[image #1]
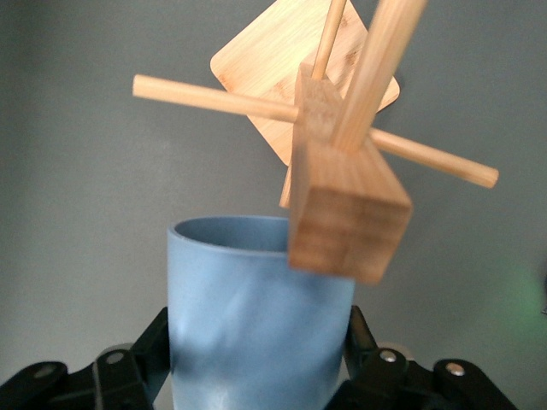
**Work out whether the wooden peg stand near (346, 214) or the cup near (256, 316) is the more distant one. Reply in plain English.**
Of the two, the wooden peg stand near (346, 214) and the cup near (256, 316), the farther is the cup.

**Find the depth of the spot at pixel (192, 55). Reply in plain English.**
The spot at pixel (192, 55) sits 37.6 centimetres from the camera.

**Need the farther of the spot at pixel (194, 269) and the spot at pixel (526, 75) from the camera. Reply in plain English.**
Looking at the spot at pixel (194, 269) and the spot at pixel (526, 75), the one further back is the spot at pixel (526, 75).

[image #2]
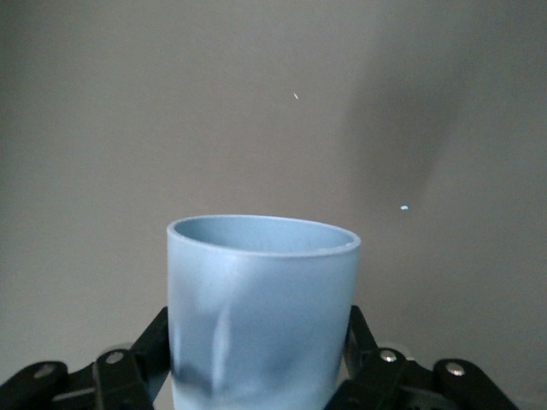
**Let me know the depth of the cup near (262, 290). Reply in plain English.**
From the viewpoint of this photo, the cup near (262, 290) is 10.1 centimetres away.

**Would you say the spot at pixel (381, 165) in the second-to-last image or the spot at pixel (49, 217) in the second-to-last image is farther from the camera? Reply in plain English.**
Between the spot at pixel (381, 165) in the second-to-last image and the spot at pixel (49, 217) in the second-to-last image, the object deeper in the scene is the spot at pixel (49, 217) in the second-to-last image.

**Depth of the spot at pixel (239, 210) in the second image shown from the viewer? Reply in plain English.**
From where the picture was taken, the spot at pixel (239, 210) in the second image shown is about 36.7 centimetres away.

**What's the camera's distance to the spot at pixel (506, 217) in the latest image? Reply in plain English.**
The camera is separated from the spot at pixel (506, 217) in the latest image by 34.0 centimetres.

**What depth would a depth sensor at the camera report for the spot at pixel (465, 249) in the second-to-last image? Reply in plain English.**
The z-distance from the camera to the spot at pixel (465, 249) in the second-to-last image is 47.6 centimetres.

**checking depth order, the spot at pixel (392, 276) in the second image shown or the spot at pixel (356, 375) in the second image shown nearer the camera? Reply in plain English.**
Of the spot at pixel (392, 276) in the second image shown and the spot at pixel (356, 375) in the second image shown, the shallower in depth is the spot at pixel (356, 375) in the second image shown.

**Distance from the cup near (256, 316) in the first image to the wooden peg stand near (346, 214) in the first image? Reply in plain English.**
Taking depth into account, the wooden peg stand near (346, 214) in the first image and the cup near (256, 316) in the first image are 4.9 centimetres apart.

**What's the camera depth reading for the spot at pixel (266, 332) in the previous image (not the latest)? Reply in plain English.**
The spot at pixel (266, 332) in the previous image (not the latest) sits 10.7 centimetres from the camera.

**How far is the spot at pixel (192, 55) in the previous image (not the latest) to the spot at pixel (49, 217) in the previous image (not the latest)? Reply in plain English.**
The real-world distance between the spot at pixel (192, 55) in the previous image (not the latest) and the spot at pixel (49, 217) in the previous image (not the latest) is approximately 33.1 centimetres.

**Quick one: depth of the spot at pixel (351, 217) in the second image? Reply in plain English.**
The estimated depth of the spot at pixel (351, 217) in the second image from the camera is 35.6 centimetres.

